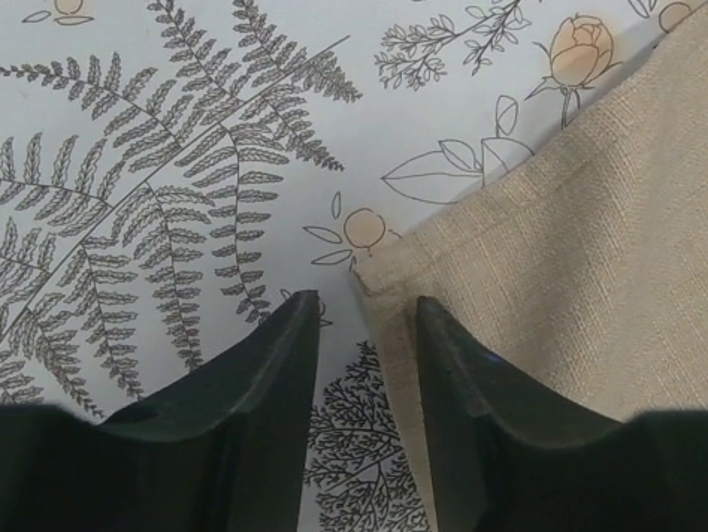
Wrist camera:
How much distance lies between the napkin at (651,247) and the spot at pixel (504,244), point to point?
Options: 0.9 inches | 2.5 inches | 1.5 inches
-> 1.5 inches
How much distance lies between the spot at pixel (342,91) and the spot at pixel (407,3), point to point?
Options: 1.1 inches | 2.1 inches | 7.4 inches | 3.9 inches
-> 1.1 inches
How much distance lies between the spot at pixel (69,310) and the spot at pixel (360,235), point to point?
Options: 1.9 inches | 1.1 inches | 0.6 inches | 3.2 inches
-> 3.2 inches
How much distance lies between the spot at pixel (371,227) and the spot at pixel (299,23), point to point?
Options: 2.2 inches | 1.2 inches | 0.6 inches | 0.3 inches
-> 2.2 inches
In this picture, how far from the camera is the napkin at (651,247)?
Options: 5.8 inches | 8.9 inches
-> 5.8 inches
